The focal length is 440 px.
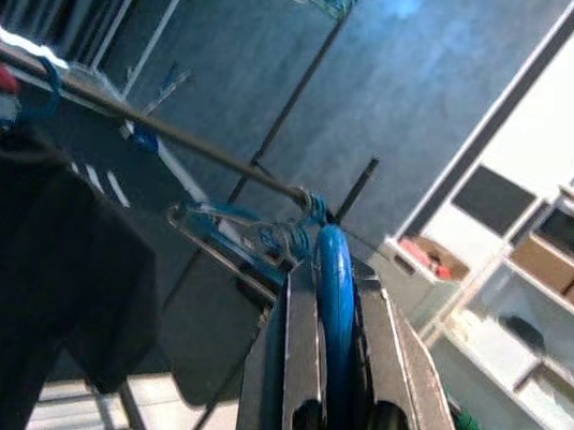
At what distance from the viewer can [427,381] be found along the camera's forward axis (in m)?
0.070

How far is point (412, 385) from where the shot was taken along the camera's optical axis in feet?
0.222

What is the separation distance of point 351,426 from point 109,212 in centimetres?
39.6

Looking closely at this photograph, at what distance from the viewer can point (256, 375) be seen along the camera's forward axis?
74 mm

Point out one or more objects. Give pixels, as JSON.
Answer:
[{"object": "rail", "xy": [168, 131]}, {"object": "blue hanger", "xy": [334, 288]}]

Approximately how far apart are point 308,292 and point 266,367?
0.019 meters

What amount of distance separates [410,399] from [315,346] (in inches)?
0.68

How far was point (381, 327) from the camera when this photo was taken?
0.077 meters

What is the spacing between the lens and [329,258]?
0.085 metres

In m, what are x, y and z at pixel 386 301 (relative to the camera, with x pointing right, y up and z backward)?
(0.020, -0.017, -0.086)

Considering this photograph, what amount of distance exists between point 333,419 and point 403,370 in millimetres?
14

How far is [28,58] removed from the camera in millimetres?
359

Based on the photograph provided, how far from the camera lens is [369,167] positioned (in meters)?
0.649

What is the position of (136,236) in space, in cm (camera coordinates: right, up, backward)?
(-15.0, -2.1, -43.5)

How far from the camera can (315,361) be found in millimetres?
72
